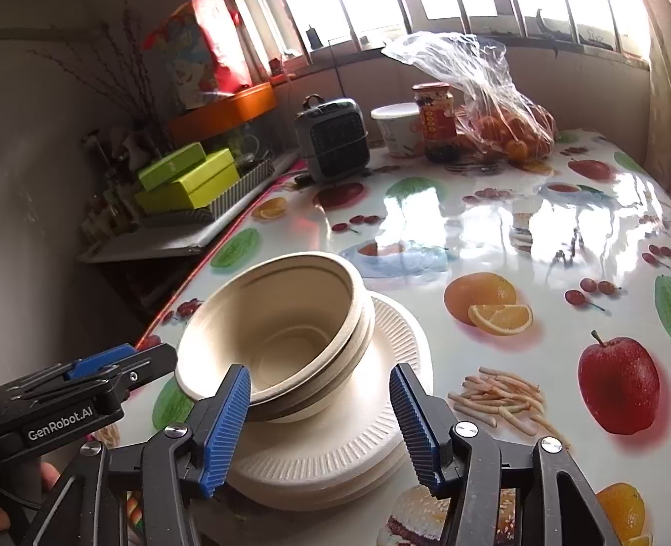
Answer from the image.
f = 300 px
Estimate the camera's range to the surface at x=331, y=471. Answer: 0.138 meters
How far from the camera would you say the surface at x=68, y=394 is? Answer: 0.082 meters
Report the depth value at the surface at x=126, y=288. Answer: 0.922 meters
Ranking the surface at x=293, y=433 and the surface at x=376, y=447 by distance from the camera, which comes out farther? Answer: the surface at x=293, y=433
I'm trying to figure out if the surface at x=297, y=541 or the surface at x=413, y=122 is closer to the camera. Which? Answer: the surface at x=297, y=541
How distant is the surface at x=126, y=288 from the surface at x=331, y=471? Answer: 1.091 meters
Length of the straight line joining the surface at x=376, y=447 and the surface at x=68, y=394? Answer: 0.155 meters
